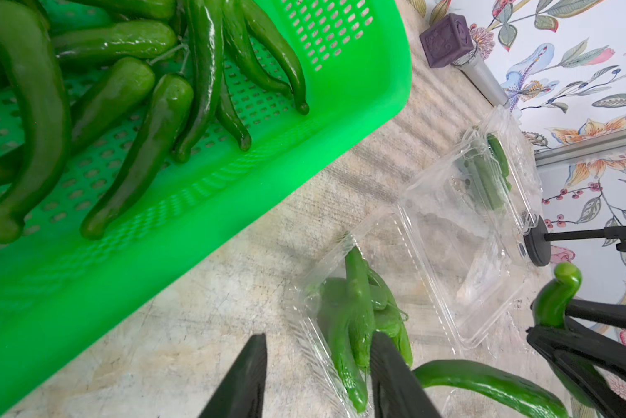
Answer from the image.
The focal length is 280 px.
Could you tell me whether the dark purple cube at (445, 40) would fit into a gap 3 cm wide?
No
